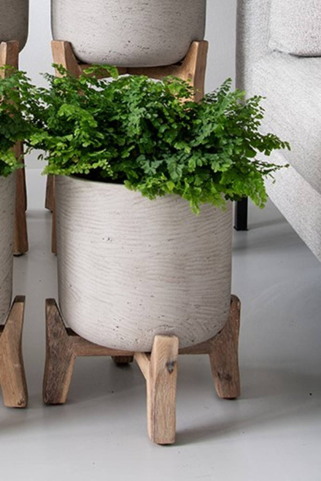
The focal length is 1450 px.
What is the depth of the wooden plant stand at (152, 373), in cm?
237.8
